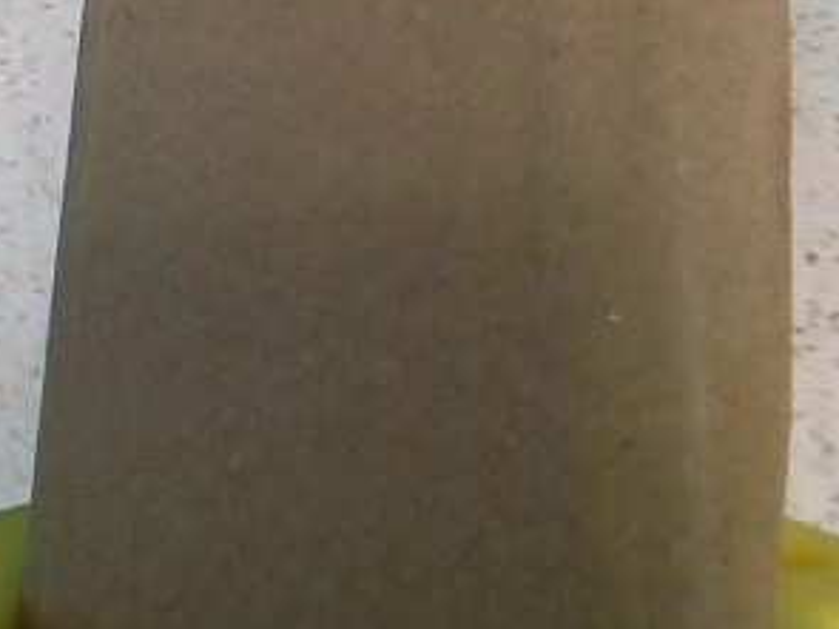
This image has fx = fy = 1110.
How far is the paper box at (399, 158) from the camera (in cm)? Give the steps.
Real size ≈ 4.5 cm
Opposite edges: (75, 133), (789, 189)
Size in pixels = √((789 − 75)² + (189 − 133)²) = 716 px
Depth = focal length × real size / size in pixels = 1110 × 4.5 / 716 = 7.0 cm
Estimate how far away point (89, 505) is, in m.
0.068
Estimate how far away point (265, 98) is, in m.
0.070
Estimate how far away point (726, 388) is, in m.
0.064
